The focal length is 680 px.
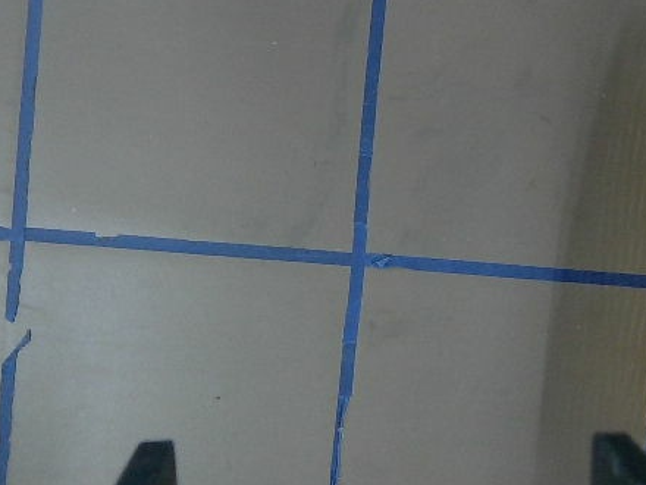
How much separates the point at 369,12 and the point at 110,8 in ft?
0.597

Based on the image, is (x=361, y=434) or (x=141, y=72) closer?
(x=141, y=72)

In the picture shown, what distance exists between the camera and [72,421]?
49.9 cm

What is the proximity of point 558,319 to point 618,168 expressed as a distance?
11.9 centimetres

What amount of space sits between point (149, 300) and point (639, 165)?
1.214 ft

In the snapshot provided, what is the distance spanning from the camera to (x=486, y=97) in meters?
0.487

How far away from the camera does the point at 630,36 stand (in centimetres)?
48.6

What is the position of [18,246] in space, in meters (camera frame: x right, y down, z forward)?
(-0.216, 0.002, 0.485)

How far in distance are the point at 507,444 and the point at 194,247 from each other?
0.893 ft

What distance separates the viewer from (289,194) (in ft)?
1.604

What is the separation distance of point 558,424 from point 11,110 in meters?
0.456

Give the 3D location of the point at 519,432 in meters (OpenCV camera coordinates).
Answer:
(0.145, 0.141, 0.512)

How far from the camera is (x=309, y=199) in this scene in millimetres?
490

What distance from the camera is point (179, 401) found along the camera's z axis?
50.1cm

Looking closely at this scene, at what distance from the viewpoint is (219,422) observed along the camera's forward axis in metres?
0.503

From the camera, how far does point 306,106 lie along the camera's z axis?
0.483 m

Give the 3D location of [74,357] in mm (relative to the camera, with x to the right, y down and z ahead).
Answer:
(-178, 82, 495)

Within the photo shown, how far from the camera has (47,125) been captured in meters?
0.478

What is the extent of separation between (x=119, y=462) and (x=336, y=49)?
1.104 ft
